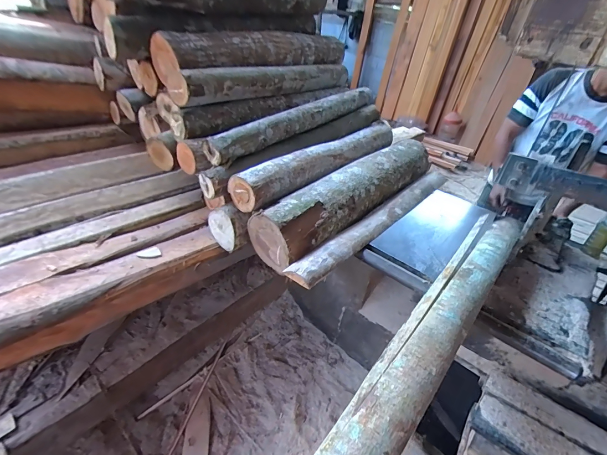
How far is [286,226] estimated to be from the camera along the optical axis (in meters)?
1.011

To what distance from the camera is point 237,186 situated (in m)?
1.074

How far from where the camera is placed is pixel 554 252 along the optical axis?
3.712ft

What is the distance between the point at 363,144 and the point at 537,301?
0.968 m

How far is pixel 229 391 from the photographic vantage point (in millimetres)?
1421

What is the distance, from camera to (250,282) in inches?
60.61

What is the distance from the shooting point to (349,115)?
1.653 m

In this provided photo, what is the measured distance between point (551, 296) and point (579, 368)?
10.42 inches

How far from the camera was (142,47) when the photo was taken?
1.189 m

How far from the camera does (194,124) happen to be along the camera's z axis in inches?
47.46

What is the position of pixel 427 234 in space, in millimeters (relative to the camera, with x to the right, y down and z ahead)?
(496, 30, 1245)

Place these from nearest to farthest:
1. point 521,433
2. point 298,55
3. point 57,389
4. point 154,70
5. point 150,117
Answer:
point 521,433 < point 57,389 < point 154,70 < point 150,117 < point 298,55

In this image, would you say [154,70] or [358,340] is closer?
[154,70]

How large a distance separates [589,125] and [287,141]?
1.297 metres

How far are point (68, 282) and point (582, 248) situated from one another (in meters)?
1.844

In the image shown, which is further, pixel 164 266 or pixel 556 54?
pixel 164 266

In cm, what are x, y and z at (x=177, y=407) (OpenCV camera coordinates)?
(-54.4, 77.5, 134.1)

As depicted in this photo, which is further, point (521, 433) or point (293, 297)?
point (293, 297)

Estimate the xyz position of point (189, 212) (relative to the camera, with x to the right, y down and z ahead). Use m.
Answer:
(-0.506, -0.068, 1.383)

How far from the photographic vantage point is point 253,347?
1560mm

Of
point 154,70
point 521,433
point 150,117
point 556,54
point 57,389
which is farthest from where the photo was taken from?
point 150,117

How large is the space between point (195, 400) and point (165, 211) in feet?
2.696

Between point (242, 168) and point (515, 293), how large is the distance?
40.46 inches
